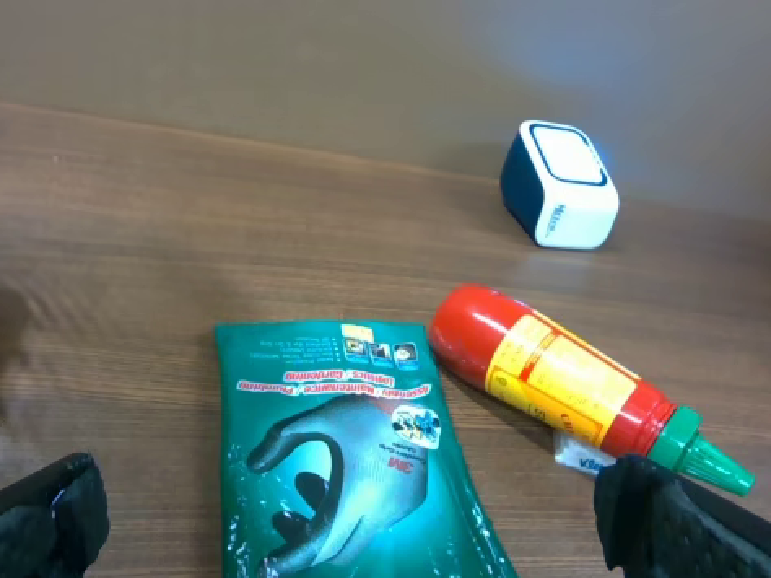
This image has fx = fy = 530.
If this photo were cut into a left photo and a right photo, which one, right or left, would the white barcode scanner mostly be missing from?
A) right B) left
B) left
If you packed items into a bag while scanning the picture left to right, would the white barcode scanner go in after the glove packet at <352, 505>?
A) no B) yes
B) yes
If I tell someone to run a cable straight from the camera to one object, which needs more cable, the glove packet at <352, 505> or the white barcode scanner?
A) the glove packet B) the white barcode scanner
B) the white barcode scanner
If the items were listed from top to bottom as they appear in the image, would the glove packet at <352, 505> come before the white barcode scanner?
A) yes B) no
B) no
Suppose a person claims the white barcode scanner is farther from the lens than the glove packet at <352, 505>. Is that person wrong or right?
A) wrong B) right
B) right
